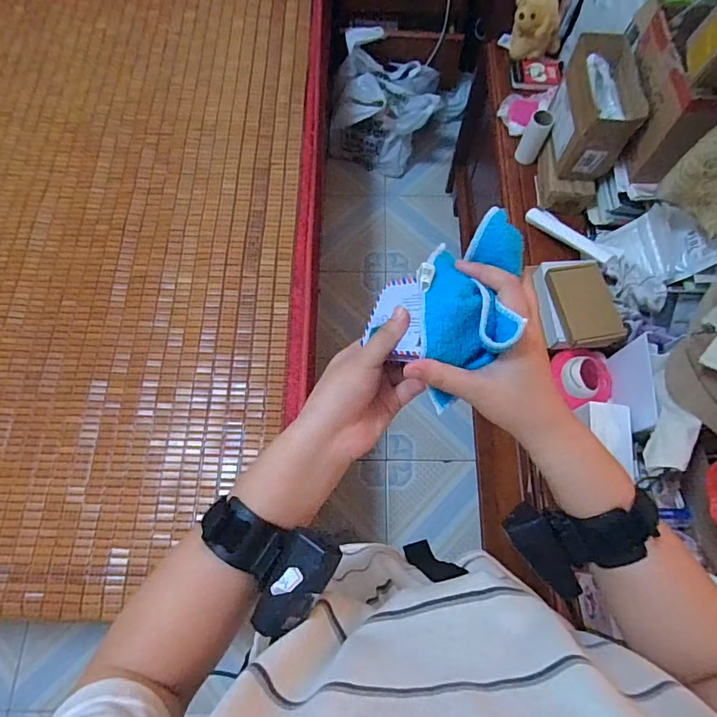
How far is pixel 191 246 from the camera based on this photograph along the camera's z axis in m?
1.024

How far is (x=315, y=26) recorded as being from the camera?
128.0cm

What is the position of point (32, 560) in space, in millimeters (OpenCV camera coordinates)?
(-543, 335, 799)

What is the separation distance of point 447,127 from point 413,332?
1.677 metres

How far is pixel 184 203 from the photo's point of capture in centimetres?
106.7

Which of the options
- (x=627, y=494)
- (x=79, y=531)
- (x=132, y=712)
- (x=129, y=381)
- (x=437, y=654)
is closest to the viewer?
(x=132, y=712)

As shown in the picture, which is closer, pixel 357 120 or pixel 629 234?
pixel 629 234

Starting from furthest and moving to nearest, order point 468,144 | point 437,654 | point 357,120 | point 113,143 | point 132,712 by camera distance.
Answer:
point 357,120, point 468,144, point 113,143, point 437,654, point 132,712

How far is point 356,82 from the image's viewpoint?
154.4 centimetres

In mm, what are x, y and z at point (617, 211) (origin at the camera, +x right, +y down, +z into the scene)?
(492, -279, 910)

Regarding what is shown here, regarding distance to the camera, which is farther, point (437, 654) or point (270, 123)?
point (270, 123)

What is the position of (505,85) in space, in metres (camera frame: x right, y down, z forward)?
(0.360, -0.666, 1.171)

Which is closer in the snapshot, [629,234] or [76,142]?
[629,234]

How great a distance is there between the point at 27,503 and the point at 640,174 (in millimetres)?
1211

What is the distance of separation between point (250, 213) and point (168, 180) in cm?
21.5

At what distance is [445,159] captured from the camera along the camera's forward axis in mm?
1741

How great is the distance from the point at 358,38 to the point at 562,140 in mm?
919

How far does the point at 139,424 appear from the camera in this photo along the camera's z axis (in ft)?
2.909

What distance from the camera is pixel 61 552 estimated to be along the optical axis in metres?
0.802

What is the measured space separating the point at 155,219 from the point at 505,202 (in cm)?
75.2

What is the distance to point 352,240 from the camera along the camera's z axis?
5.571 feet

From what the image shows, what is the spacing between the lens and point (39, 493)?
84.4cm

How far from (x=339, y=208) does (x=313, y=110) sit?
61.0 centimetres
